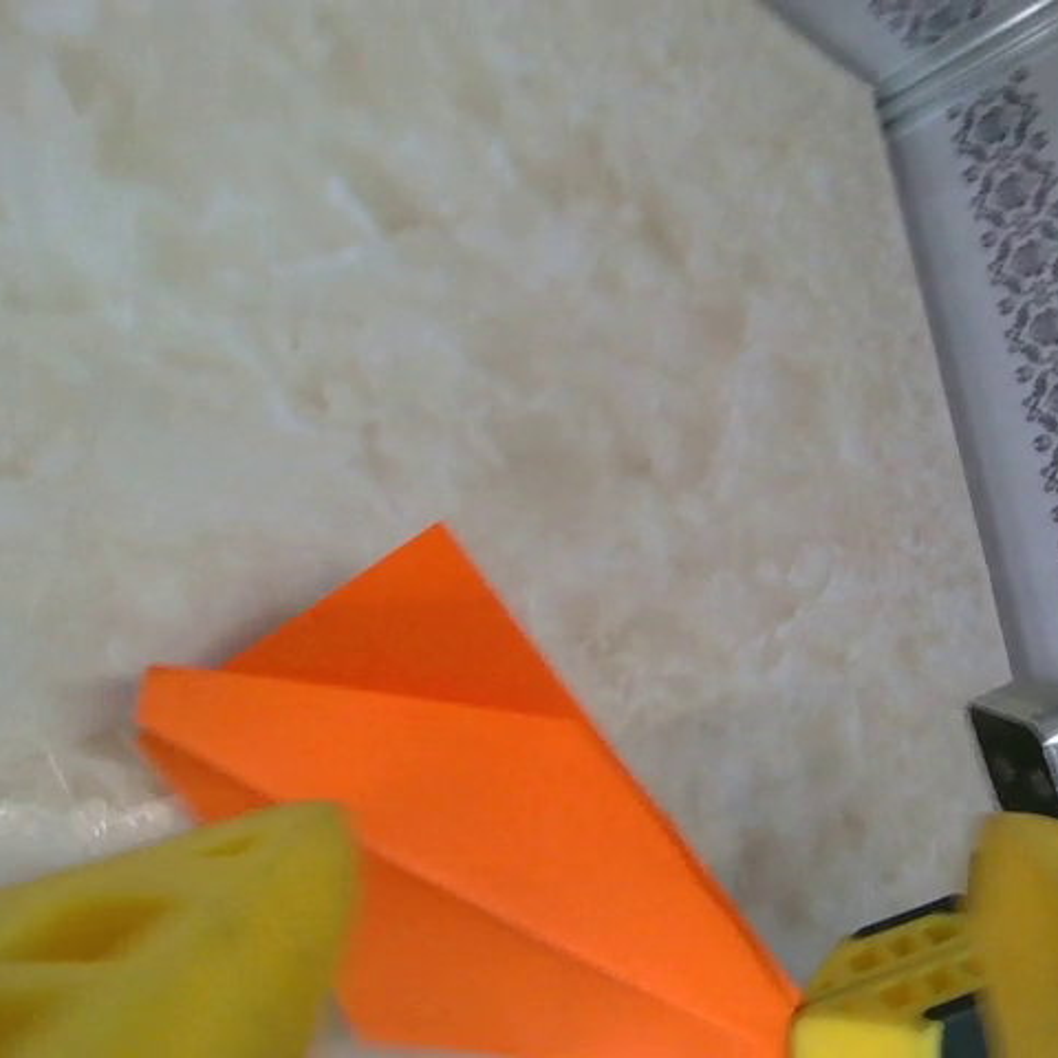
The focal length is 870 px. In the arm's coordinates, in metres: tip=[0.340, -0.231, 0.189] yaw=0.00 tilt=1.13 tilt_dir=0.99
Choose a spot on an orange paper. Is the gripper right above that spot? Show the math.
Orange paper: at (543, 920)
Going straight down, the gripper lands at: (86, 871)
Offset right in the picture ≈ 0.072 m
Offset up in the picture ≈ -0.009 m
Picture right, in the arm's axes = (cos(yaw), sin(yaw)) = (cos(0.00), sin(0.00)) = (1.000, 0.000)
Picture up, in the arm's axes = (-sin(yaw), cos(yaw)) = (0.000, 1.000)
Move = offset right · picture right + offset up · picture up = 0.072 · (1.000, 0.000) + (-0.009) · (0.000, 1.000) = (0.072, -0.009) m
Goal = tip + move = (0.340, -0.231) + (0.072, -0.009) = (0.412, -0.240) m
Length of the move = √(0.072² + (-0.009)²) = 0.073 m
Lined up (within 0.02 m)? 0.073 ≥ 0.02, so no
